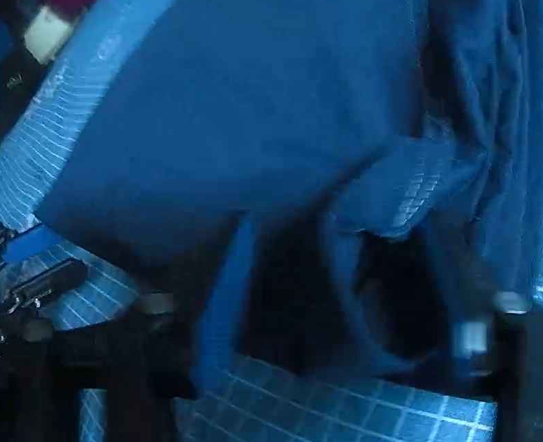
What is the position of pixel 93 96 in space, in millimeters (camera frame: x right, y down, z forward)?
(-247, -155, 523)

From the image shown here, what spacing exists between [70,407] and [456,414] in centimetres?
13.0

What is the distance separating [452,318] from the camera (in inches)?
3.03

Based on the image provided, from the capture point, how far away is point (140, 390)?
65mm

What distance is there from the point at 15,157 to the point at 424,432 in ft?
2.38

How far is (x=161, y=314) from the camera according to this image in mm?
83

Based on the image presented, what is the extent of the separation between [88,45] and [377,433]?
728 mm

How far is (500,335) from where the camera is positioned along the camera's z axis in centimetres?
7.2

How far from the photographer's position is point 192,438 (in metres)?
0.22

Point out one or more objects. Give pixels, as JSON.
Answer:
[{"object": "navy cloth", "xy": [270, 83]}]

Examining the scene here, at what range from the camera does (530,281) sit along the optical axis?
13.3 centimetres

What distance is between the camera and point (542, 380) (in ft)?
0.18

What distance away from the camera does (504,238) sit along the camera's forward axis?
0.444 feet

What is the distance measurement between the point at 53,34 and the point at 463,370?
130.4 centimetres

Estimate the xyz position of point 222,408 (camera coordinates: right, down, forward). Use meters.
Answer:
(-0.029, 0.102, 0.210)
